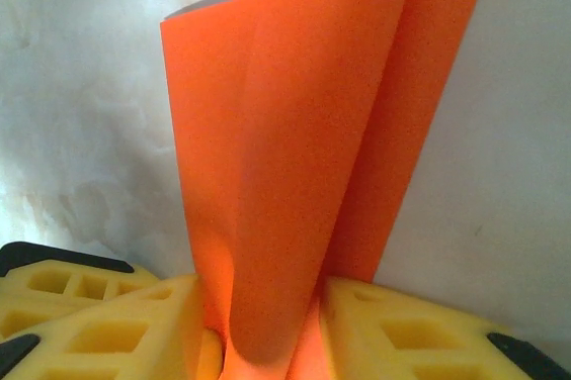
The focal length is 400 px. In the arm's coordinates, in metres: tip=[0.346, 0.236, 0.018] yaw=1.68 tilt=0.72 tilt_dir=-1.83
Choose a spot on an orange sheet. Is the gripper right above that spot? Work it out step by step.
Orange sheet: at (272, 71)
Going straight down, the gripper lands at: (268, 294)
Gap right in the image ~ 0.008 m
Gap up in the image ~ 0.051 m
Image right, in the arm's axes = (cos(yaw), sin(yaw)) = (cos(1.68), sin(1.68)) = (-0.109, 0.994)
Image up, in the arm's axes = (-sin(yaw), cos(yaw)) = (-0.994, -0.109)
Move = gap right * image right + gap up * image up = 0.008 * (-0.109, 0.994) + 0.051 * (-0.994, -0.109) = (-0.052, 0.002) m
New position = tip + move = (0.346, 0.236) + (-0.052, 0.002) = (0.294, 0.238) m
Distance to move = sqrt((-0.052)**2 + 0.002**2) = 0.052 m
Lined up (within 0.02 m)? 0.052 >= 0.02, so no
